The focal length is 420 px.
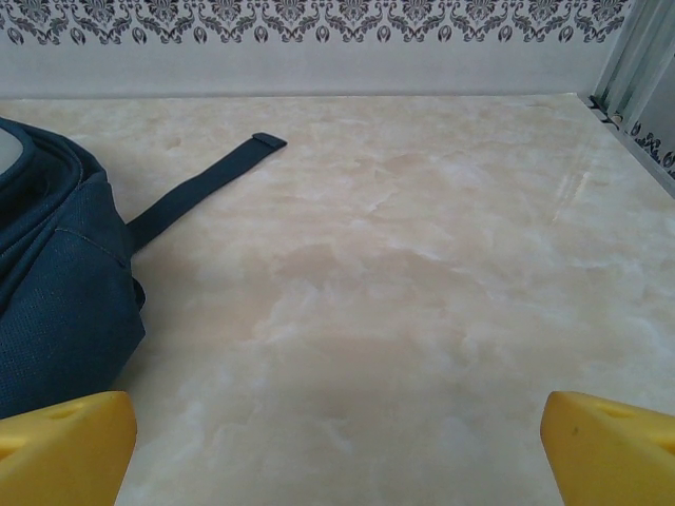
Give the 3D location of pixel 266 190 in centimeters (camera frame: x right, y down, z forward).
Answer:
(-5.1, -4.8, 29.5)

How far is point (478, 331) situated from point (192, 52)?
0.379 meters

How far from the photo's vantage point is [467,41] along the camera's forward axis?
404 millimetres

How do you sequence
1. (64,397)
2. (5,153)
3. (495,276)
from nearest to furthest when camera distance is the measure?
(64,397), (5,153), (495,276)

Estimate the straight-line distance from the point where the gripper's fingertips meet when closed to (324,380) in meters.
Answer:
0.103

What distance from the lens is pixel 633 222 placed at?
271mm

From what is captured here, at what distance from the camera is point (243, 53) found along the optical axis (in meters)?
0.410

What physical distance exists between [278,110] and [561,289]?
27.9cm

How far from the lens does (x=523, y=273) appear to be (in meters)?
0.240

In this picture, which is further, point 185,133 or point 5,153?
point 185,133

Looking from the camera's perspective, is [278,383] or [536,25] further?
[536,25]

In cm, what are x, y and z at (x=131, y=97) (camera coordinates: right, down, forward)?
(-21.6, -16.8, 43.1)

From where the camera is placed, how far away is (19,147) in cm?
19.4

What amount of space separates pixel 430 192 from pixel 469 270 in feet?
0.247

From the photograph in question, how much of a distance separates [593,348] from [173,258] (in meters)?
0.234

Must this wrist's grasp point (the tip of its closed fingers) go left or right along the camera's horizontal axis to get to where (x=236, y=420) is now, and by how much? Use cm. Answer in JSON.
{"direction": "left", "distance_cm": 4.5}

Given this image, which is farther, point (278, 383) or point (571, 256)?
point (571, 256)

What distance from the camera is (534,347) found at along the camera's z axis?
0.205 meters

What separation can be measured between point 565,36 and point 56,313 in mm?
473

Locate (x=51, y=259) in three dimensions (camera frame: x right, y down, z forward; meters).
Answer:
(-0.114, 0.001, 0.163)

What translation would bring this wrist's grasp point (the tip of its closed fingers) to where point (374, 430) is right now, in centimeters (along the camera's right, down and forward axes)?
(1.5, 3.9, 8.4)

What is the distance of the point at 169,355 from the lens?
20.2 cm

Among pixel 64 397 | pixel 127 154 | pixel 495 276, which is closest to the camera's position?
pixel 64 397

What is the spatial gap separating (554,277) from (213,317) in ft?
0.630

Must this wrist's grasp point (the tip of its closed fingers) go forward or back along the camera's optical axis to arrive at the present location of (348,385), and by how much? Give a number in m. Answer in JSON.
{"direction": "forward", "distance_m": 0.099}

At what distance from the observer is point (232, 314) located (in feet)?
0.721

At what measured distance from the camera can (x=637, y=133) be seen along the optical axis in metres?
0.399
